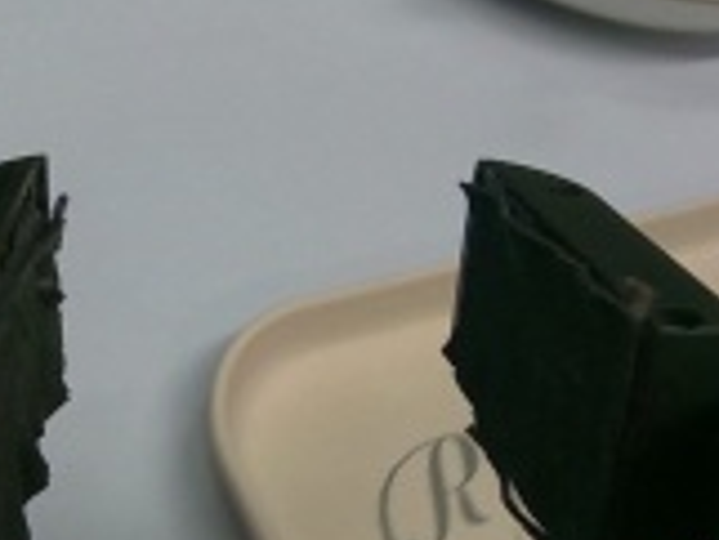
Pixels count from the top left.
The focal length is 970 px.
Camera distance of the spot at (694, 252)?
28.7 centimetres from the camera.
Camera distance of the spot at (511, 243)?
9.7 centimetres from the camera.
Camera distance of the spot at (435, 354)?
23.8 centimetres from the camera.
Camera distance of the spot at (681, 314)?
8.1 centimetres from the camera.
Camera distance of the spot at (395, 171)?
28.7 centimetres from the camera.
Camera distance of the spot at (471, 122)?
31.1 centimetres from the camera.
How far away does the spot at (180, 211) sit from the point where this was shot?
Roughly 25.3 centimetres from the viewpoint.
